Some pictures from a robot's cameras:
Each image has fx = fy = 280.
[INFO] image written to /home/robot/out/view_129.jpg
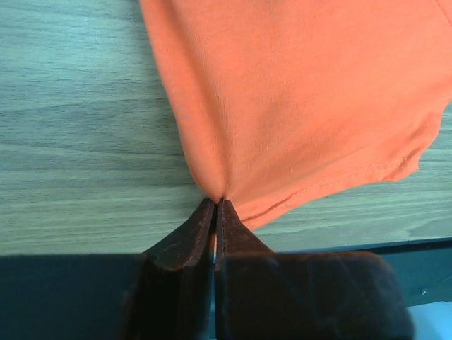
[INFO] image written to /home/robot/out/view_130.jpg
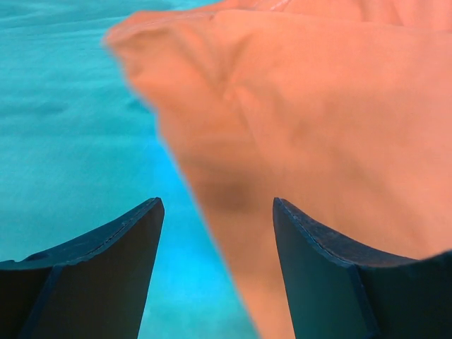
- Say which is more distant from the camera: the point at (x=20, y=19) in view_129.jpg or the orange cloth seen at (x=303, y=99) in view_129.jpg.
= orange cloth seen at (x=303, y=99) in view_129.jpg
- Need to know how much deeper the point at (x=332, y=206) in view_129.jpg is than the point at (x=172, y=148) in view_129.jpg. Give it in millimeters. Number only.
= 59
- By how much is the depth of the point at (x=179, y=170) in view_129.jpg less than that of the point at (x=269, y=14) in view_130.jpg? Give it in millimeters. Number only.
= 39
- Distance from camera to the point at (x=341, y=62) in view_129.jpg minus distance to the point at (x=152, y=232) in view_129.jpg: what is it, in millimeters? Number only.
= -50
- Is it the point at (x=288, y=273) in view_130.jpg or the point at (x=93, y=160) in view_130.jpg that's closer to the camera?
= point at (x=288, y=273) in view_130.jpg
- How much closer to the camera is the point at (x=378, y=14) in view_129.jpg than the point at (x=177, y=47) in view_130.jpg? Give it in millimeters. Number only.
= 85
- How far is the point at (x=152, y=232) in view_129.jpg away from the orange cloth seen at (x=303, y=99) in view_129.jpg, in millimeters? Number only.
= 123
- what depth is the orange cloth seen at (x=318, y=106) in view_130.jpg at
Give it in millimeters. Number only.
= 192
